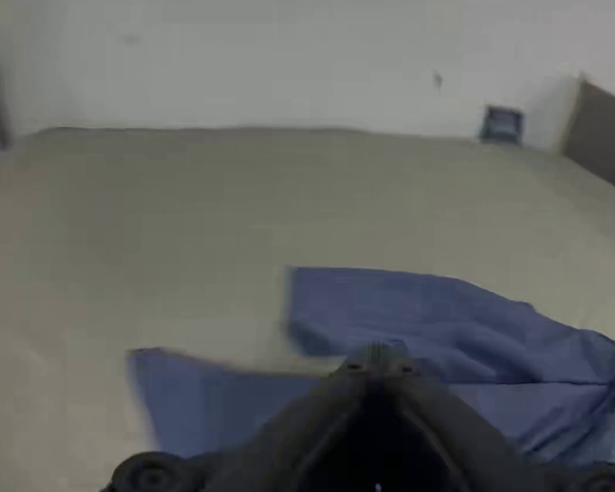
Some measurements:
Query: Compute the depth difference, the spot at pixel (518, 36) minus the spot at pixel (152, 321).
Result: It's 37.5 centimeters deeper.
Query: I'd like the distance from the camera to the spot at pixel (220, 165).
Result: It's about 74.1 centimeters away.
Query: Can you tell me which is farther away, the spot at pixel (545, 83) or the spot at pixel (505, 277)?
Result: The spot at pixel (545, 83) is the more distant one.
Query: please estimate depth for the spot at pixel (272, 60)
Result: 85.6 centimeters, roughly.
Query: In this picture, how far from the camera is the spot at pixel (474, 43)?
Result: The depth is 80.8 centimeters.
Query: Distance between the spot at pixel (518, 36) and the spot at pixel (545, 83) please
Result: Somewhere around 22.6 centimeters.
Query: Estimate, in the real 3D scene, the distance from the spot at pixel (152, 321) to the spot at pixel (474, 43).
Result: They're about 110.1 centimeters apart.
